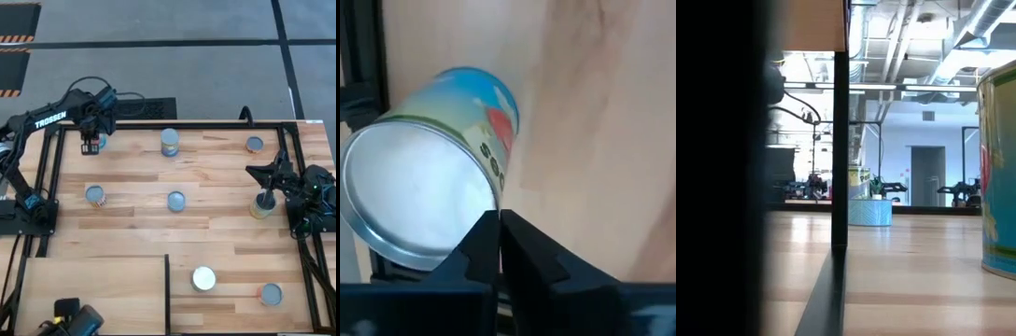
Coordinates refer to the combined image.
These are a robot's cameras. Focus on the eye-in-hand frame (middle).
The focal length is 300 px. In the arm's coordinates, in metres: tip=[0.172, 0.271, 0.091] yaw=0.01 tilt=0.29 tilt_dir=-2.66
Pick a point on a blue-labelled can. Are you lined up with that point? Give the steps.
Blue-labelled can: at (426, 173)
Where the gripper would land: (525, 131)
Offset right in the image ≈ -0.030 m
Offset up in the image ≈ 0.014 m, ignoring height (the point only appears below the landing spot because of the viewpoint)
Image right, in the arm's axes = (cos(yaw), sin(yaw)) = (cos(0.01), sin(0.01)) = (1.000, 0.010)
Image up, in the arm's axes = (-sin(yaw), cos(yaw)) = (-0.010, 1.000)
Move = offset right × image right + offset up × image up = -0.030 × (1.000, 0.010) + 0.014 × (-0.010, 1.000) = (-0.030, 0.014) m
Target = tip + move = (0.172, 0.271) + (-0.030, 0.014) = (0.142, 0.285) m
Length of the move = √((-0.030)² + 0.014²) = 0.033 m
Lined up (within 0.02 m)? 0.033 ≥ 0.02, so no
